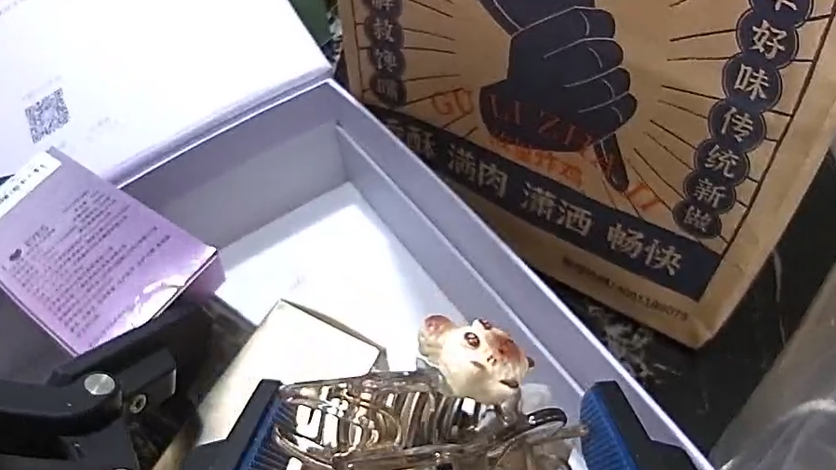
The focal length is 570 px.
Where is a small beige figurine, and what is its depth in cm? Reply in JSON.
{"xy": [479, 360], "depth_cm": 9.9}
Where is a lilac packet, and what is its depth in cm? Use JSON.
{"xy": [81, 255], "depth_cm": 15.0}
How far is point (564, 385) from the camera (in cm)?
15.5
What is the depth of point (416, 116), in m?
0.198
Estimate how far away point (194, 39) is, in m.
0.205
